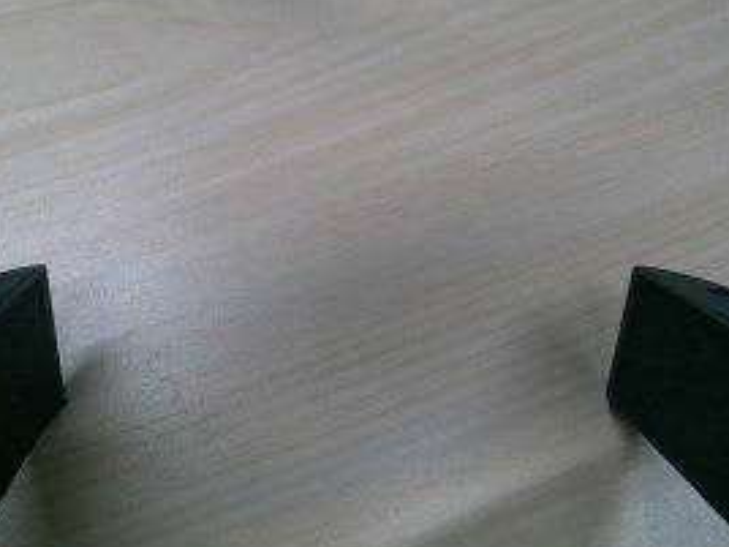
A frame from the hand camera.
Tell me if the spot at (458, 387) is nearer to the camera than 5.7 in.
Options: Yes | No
Yes
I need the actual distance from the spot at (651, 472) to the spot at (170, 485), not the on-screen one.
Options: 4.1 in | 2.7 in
2.7 in
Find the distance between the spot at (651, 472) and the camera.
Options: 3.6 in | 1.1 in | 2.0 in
3.6 in
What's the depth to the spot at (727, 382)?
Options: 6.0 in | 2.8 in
2.8 in
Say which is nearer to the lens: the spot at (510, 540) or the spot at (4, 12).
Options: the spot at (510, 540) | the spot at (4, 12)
the spot at (510, 540)
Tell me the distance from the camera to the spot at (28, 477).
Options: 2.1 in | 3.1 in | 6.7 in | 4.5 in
3.1 in
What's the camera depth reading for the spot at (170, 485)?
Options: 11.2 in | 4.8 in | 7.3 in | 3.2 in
3.2 in
